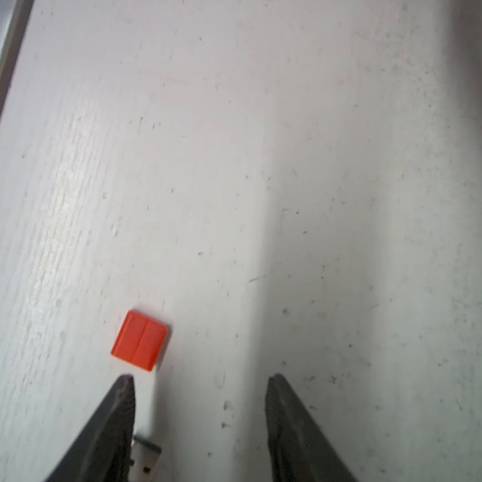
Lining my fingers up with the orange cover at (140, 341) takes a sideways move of 2.3 cm left.
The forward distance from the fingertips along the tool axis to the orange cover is 2.2 cm.
